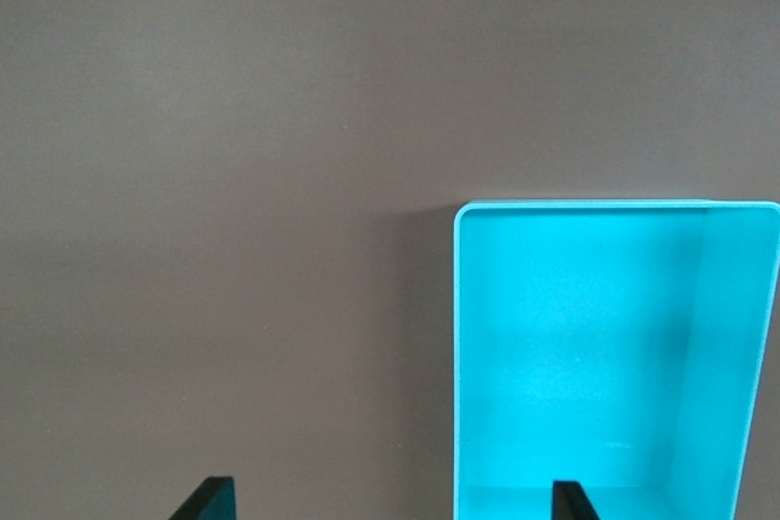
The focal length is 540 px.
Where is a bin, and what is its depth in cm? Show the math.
Location: (744, 377)
Opposite edges: (454, 384), (758, 384)
Size in pixels = 758 - 454 = 304 px
True size ≈ 26.3 cm
Distance = focal length × true size / size in pixels = 540 × 26.3 / 304 = 46.7 cm
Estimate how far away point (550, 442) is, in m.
0.552
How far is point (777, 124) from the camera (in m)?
0.469
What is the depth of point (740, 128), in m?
0.471
